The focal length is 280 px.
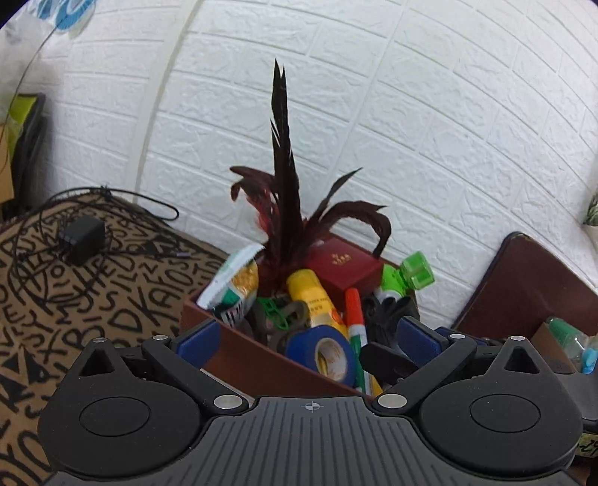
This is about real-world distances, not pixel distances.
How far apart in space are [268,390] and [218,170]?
1.168ft

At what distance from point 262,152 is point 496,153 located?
1.240 ft

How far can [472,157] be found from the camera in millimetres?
369

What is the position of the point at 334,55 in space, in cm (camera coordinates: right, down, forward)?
(3.6, -29.4, 33.8)

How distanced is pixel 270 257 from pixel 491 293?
40.0 centimetres

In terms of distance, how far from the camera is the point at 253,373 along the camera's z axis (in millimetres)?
175

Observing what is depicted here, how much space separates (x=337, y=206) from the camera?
0.29 metres

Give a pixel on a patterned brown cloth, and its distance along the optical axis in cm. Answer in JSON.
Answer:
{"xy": [74, 299], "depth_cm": 22.8}

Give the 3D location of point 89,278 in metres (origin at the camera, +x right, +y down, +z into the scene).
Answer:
(-0.272, 0.030, 0.263)

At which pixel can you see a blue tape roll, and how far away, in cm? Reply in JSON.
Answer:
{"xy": [325, 351], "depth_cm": 20.4}

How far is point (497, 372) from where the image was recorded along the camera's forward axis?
0.06m

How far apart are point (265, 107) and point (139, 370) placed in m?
0.40

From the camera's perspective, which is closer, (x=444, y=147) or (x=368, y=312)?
(x=368, y=312)

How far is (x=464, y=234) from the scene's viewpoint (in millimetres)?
416

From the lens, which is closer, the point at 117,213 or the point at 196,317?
the point at 196,317

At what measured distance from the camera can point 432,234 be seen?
423 mm

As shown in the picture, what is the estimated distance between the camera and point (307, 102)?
370 mm

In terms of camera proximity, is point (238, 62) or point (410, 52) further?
point (238, 62)

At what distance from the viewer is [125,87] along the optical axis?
0.37 m

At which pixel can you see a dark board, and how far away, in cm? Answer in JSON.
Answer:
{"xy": [523, 284], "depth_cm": 41.3}

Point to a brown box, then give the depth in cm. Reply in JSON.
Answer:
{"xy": [258, 365], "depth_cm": 17.1}

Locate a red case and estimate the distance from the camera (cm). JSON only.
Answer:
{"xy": [339, 262], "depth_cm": 30.9}

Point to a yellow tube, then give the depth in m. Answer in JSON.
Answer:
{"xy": [310, 296], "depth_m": 0.266}
